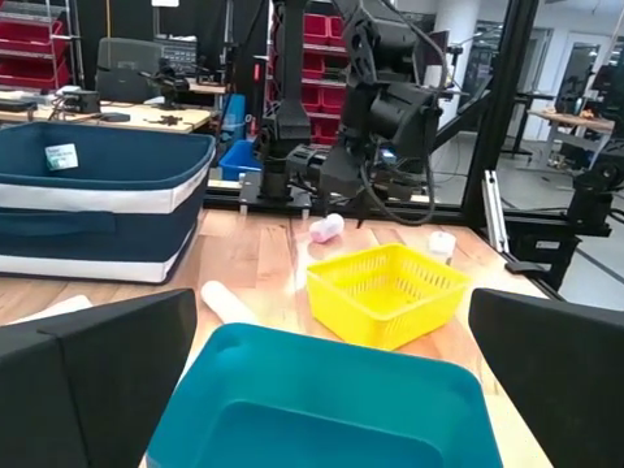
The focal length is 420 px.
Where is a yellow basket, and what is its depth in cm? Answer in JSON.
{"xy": [384, 293], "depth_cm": 50.7}
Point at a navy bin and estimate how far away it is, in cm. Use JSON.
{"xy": [95, 220], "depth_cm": 41.5}
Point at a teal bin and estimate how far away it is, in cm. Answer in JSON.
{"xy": [291, 401], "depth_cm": 32.1}
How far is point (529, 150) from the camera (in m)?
4.952
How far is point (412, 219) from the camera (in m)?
0.771
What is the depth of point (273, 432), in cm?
30.3
